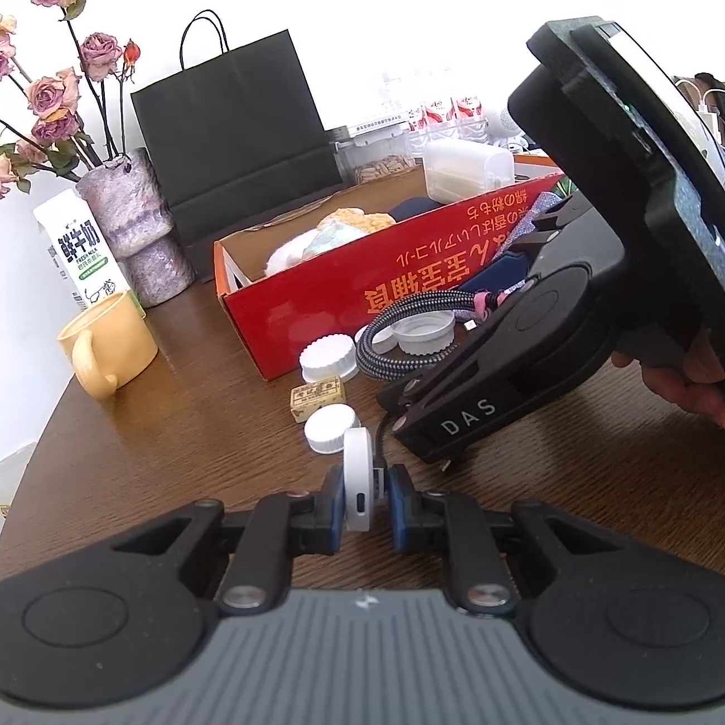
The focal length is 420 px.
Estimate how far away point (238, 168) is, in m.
0.533
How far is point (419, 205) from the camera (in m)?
0.407
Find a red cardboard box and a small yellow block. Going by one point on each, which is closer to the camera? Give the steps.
Red cardboard box: at (331, 293), depth ≈ 27.4 cm
Small yellow block: at (328, 391), depth ≈ 23.8 cm
Comparison: 23.8 < 27.4
Closer to the camera: small yellow block
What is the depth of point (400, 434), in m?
0.149
